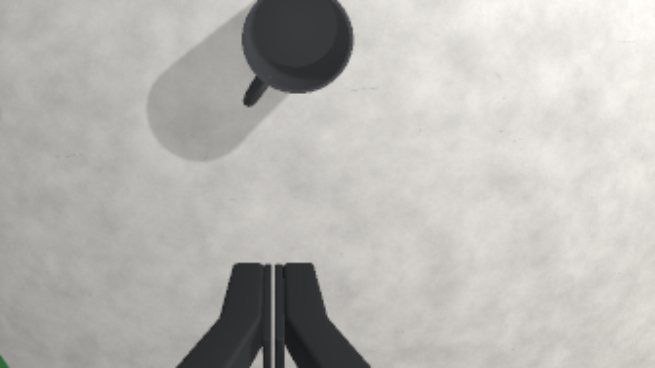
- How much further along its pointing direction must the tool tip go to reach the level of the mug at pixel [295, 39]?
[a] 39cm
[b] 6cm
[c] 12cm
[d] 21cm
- a
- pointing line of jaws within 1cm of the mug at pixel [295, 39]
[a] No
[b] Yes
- a
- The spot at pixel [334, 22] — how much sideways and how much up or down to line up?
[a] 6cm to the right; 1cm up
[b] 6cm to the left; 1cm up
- a
